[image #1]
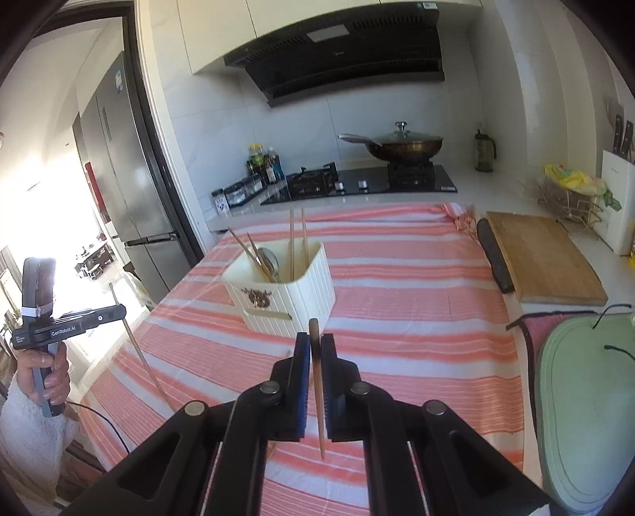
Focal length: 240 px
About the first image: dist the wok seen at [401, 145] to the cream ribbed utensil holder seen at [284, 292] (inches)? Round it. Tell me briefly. Close to 27 inches.
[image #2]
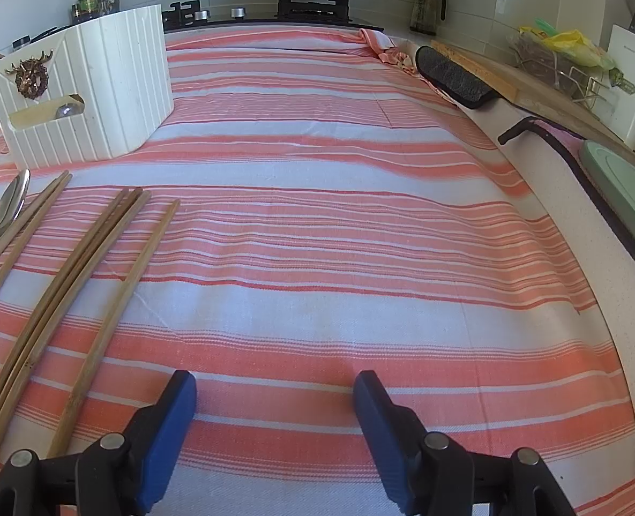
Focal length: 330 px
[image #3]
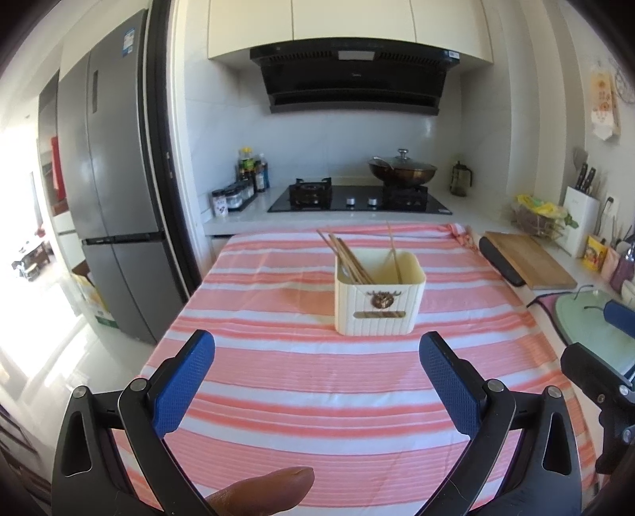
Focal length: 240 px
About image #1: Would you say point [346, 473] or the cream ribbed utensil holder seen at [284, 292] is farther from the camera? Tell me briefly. It would be the cream ribbed utensil holder seen at [284, 292].
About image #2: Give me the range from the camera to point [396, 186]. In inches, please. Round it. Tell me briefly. 8 inches from the camera.
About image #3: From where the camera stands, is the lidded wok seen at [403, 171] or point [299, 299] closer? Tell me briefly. Point [299, 299] is closer to the camera.
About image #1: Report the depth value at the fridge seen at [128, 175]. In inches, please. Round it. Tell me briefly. Maybe 36 inches.
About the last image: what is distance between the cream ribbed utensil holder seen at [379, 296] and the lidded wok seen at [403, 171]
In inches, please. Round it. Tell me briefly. I get 27 inches.
